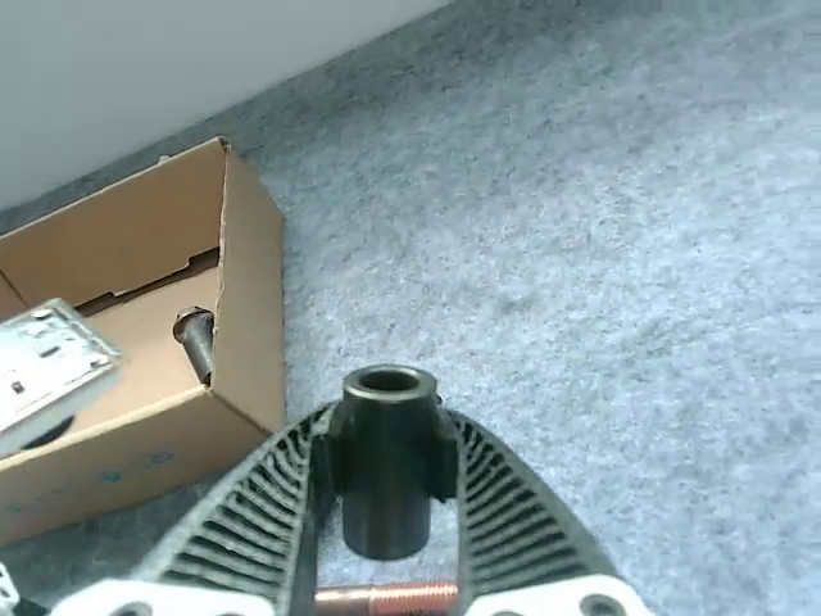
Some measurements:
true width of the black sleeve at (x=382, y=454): 2.3 cm
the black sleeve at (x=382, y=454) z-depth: 10.4 cm
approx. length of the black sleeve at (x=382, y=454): 3.7 cm
